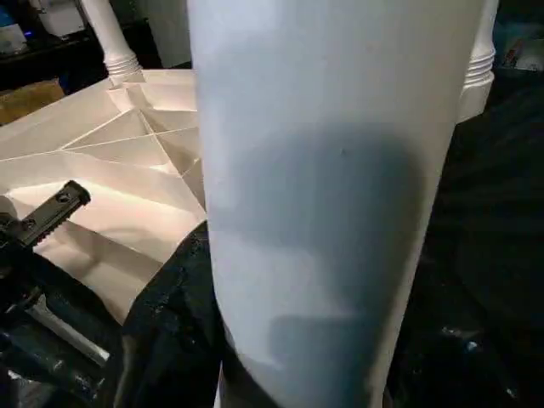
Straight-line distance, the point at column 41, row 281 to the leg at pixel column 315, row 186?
0.19 m
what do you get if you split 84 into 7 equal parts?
each part is 12.
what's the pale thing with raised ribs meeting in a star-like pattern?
it looks like the underside of a piece of white plastic furniture, maybe a table or stool.
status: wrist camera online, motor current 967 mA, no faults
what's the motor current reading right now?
the motor current is 967 mA.
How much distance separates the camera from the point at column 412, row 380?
0.07 m
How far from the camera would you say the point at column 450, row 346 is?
0.06 m
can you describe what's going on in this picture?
a big white cylinder fills the middle of the view, with soft dark shadows falling across it. behind it is a pale ribbed plastic panel with white posts, and there's black material on both sides. part of a black mechanical gripper shows at the lower left.
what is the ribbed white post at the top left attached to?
the pale plastic panel
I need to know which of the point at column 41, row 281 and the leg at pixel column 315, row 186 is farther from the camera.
The point at column 41, row 281
